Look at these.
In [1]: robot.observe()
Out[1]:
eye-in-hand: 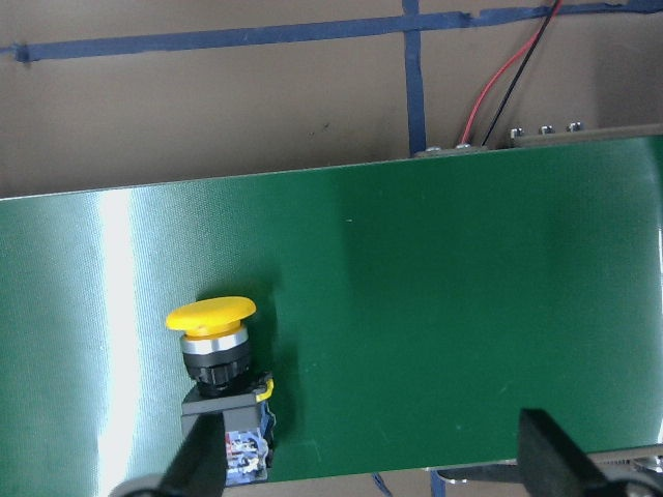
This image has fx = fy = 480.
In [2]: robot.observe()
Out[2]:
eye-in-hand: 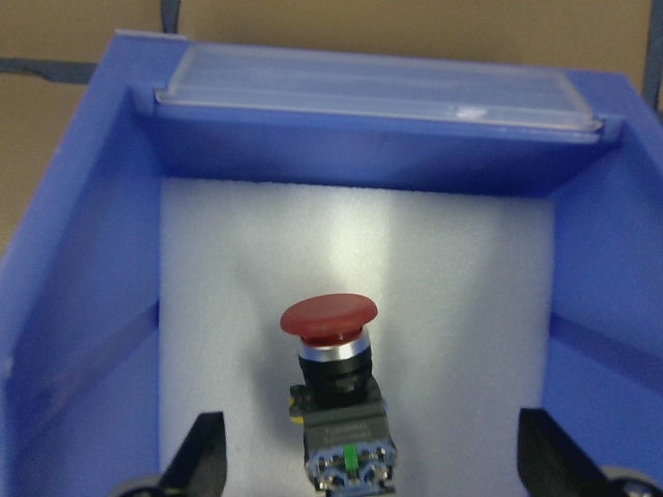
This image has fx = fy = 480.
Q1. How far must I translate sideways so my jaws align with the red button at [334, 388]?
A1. left 1.2 centimeters

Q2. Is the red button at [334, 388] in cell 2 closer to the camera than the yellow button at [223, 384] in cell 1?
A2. yes

